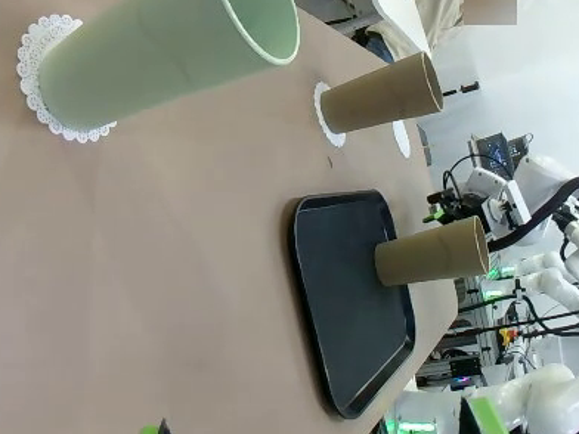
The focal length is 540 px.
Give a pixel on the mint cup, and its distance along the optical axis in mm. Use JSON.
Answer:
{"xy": [161, 39], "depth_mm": 264}

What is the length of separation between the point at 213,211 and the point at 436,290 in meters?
0.74

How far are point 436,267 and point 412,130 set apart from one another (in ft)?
1.77

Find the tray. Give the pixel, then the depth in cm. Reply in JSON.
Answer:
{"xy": [341, 321], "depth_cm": 63.8}

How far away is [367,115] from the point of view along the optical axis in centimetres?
72.8

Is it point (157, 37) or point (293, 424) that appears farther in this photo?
point (293, 424)

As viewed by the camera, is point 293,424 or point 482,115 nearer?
point 293,424

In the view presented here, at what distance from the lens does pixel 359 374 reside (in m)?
0.65

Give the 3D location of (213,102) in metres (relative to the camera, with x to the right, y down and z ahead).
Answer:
(-0.074, -0.110, 0.503)

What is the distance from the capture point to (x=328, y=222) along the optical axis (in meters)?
0.67

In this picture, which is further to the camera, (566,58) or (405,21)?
(566,58)

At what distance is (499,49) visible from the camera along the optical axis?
3438 mm

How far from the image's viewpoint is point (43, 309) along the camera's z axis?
0.29 metres

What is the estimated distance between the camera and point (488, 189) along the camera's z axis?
89.2cm

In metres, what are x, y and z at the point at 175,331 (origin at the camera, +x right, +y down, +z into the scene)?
(-0.087, 0.086, 0.391)

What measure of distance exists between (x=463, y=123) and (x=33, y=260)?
11.766ft

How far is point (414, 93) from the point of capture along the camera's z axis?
2.267ft

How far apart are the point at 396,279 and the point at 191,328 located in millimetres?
436

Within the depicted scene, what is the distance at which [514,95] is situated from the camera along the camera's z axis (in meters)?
3.40
